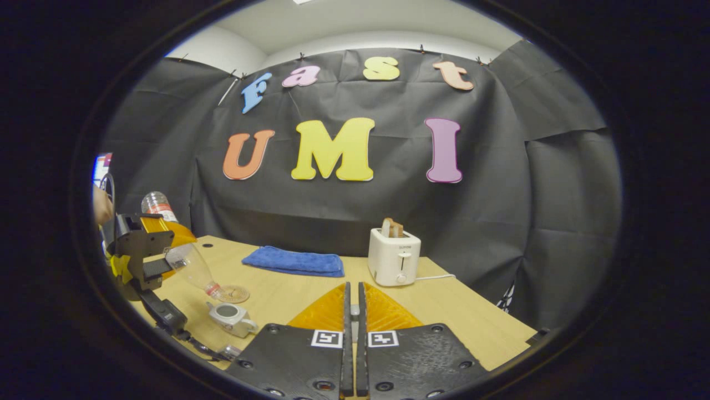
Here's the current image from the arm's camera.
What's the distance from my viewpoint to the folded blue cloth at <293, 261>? 585mm
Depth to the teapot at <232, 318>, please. 166mm
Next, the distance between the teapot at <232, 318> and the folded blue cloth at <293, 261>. 422mm
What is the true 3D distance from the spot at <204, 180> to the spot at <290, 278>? 853mm
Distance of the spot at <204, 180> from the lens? 764mm
